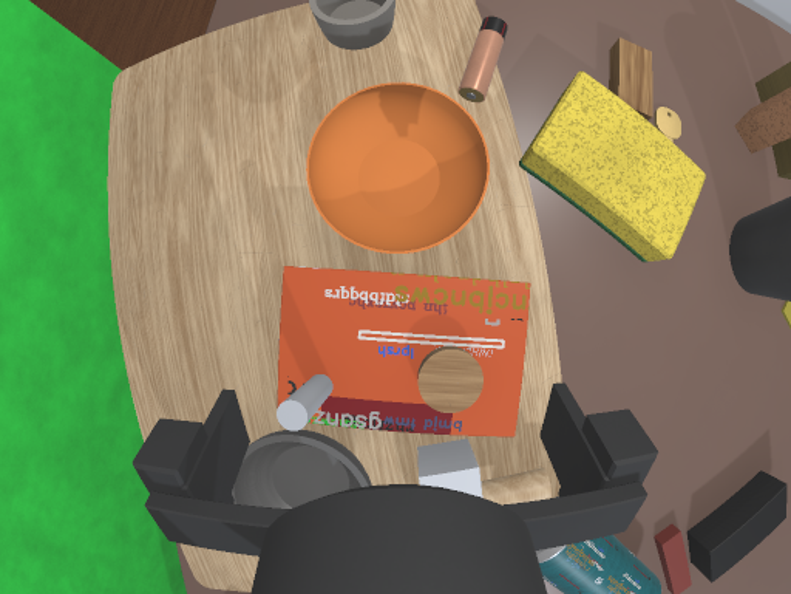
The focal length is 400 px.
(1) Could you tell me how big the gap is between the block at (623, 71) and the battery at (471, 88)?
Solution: 83 mm.
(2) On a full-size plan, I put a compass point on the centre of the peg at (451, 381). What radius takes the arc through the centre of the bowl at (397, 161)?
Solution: 116 mm.
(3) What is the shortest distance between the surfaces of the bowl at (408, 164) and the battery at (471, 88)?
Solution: 23 mm.
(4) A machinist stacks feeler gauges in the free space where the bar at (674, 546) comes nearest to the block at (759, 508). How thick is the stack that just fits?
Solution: 9 mm.
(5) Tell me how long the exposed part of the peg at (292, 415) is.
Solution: 53 mm.
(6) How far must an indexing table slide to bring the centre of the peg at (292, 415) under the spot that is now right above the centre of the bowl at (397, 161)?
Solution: 125 mm.
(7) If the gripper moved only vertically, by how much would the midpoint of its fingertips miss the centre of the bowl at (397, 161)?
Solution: 112 mm.
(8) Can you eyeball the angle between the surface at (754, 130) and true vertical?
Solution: 0°.
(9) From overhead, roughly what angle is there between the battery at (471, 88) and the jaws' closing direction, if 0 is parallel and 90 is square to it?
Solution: 70°.
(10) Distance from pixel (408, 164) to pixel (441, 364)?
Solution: 124 mm.
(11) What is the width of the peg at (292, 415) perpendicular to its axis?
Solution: 13 mm.
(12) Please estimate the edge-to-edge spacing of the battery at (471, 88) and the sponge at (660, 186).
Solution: 40 mm.
